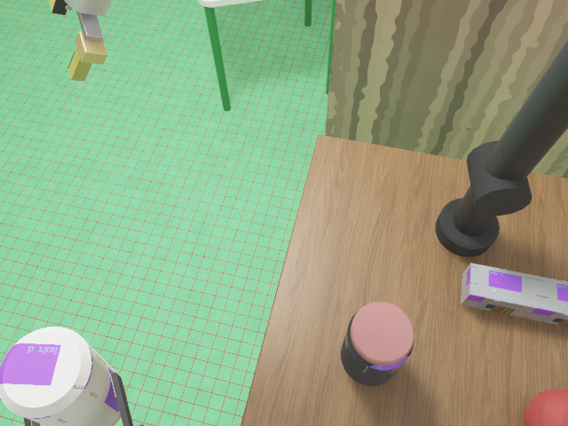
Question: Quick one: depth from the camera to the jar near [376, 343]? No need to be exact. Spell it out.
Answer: fifty-four centimetres

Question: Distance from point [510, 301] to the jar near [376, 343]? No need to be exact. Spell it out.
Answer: twenty-two centimetres

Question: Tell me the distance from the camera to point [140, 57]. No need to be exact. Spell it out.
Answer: one hundred ninety centimetres

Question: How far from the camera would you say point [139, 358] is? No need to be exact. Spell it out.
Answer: one hundred thirty-two centimetres

